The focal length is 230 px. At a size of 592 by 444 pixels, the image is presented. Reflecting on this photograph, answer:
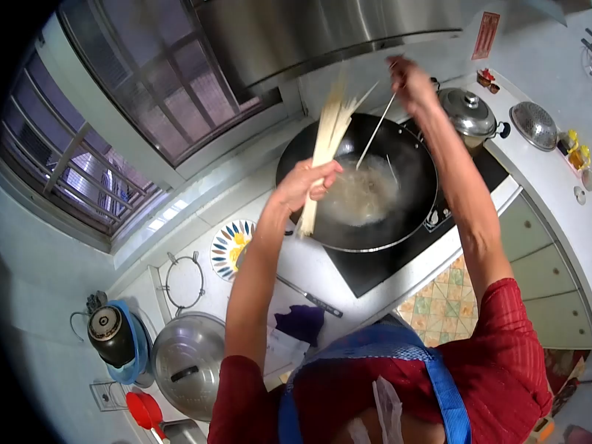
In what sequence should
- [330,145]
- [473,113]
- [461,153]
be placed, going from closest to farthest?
[461,153], [330,145], [473,113]

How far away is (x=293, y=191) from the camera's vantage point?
370mm

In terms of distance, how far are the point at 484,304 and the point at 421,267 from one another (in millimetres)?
423

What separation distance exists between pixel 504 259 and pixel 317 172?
0.32 meters

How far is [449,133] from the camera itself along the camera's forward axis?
9.88 inches

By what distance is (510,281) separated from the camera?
17.1 centimetres

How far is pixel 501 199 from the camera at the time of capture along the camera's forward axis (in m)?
0.57

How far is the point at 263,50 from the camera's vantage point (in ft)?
2.23

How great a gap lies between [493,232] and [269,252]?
345mm

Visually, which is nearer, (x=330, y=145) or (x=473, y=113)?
(x=330, y=145)

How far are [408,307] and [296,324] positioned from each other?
90.4 cm

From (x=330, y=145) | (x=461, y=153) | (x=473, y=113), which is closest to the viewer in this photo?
(x=461, y=153)

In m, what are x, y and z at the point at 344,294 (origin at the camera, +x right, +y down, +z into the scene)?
(0.134, 0.207, 0.618)

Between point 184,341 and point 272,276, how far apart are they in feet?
1.64

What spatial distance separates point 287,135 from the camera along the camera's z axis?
27.36 inches

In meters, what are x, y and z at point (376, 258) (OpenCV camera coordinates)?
(0.289, 0.133, 0.779)

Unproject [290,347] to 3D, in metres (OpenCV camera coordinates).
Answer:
(-0.027, 0.339, 0.551)

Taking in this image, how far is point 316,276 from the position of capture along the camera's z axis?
2.171 feet

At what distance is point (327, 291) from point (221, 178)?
47.7cm

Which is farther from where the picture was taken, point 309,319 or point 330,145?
point 309,319

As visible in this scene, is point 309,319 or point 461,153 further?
point 309,319

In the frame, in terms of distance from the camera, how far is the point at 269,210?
0.37 metres

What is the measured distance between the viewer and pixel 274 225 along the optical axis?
1.222 feet
